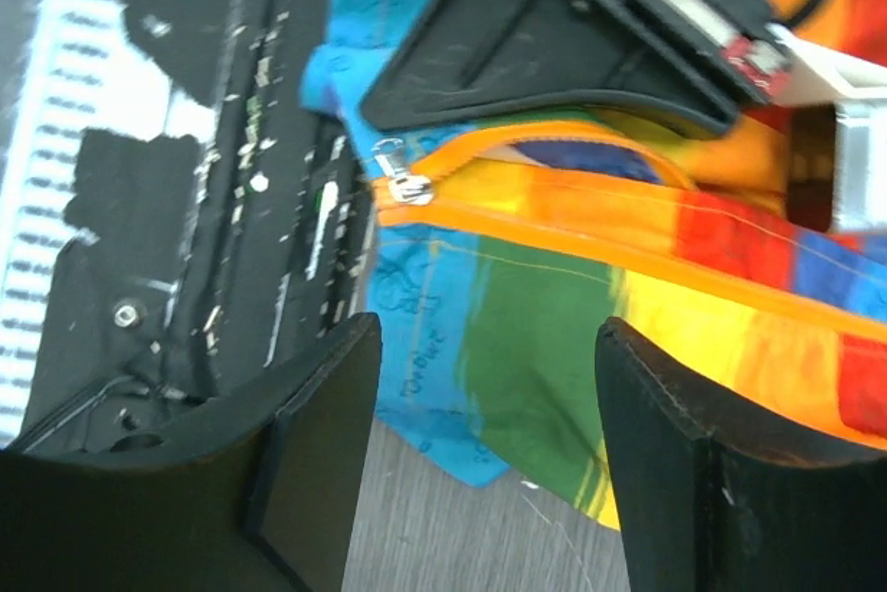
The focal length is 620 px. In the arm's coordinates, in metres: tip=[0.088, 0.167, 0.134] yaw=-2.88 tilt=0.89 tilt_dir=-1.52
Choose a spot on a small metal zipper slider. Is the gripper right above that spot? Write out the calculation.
Small metal zipper slider: pixel (412, 192)
Where the gripper would land: (432, 300)
Gap right in the picture ≈ -0.008 m
Gap up in the picture ≈ 0.038 m
Picture right, in the arm's axes = (cos(yaw), sin(yaw)) = (cos(-2.88), sin(-2.88)) = (-0.966, -0.259)
Picture up, in the arm's axes = (-sin(yaw), cos(yaw)) = (0.259, -0.966)
Move = gap right × picture right + gap up × picture up = -0.008 × (-0.966, -0.259) + 0.038 × (0.259, -0.966) = (0.018, -0.035) m
Goal = tip + move = (0.088, 0.167) + (0.018, -0.035) = (0.106, 0.132) m
Length of the move = √(0.018² + (-0.035)²) = 0.039 m
Lined up (within 0.02 m)? 0.039 ≥ 0.02, so no
